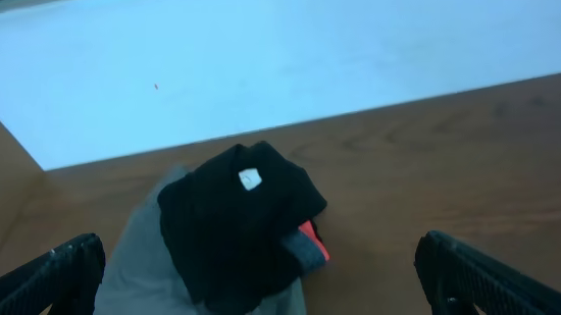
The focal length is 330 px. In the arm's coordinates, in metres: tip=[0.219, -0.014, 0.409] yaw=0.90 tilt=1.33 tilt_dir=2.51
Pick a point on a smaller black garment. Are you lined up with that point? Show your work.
Smaller black garment: pixel (225, 222)
Spot straight below the gripper: below the image
Error right in the image ≈ -0.089 m
Error up in the image ≈ 0.212 m
Image right, in the arm's axes = (cos(yaw), sin(yaw)) = (cos(0.90), sin(0.90)) = (0.622, 0.783)
Image up, in the arm's axes = (-sin(yaw), cos(yaw)) = (-0.783, 0.622)
Move = error right · image right + error up · image up = -0.089 · (0.622, 0.783) + 0.212 · (-0.783, 0.622) = (-0.221, 0.062) m
Goal = tip + move = (0.219, -0.014) + (-0.221, 0.062) = (-0.002, 0.048) m
Distance to move = √((-0.221)² + 0.062²) = 0.230 m
Lined up (within 0.02 m)? 0.230 ≥ 0.02, so no
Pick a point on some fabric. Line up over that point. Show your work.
Fabric: pixel (142, 289)
Spot straight below the gripper: below the image
Error right in the image ≈ -0.214 m
Error up in the image ≈ 0.153 m
Image right, in the arm's axes = (cos(yaw), sin(yaw)) = (cos(0.90), sin(0.90)) = (0.622, 0.783)
Image up, in the arm's axes = (-sin(yaw), cos(yaw)) = (-0.783, 0.622)
Move = error right · image right + error up · image up = -0.214 · (0.622, 0.783) + 0.153 · (-0.783, 0.622) = (-0.253, -0.072) m
Goal = tip + move = (0.219, -0.014) + (-0.253, -0.072) = (-0.034, -0.086) m
Distance to move = √((-0.253)² + (-0.072)²) = 0.263 m
Lined up to begin with (within 0.02 m)? 0.263 ≥ 0.02, so no
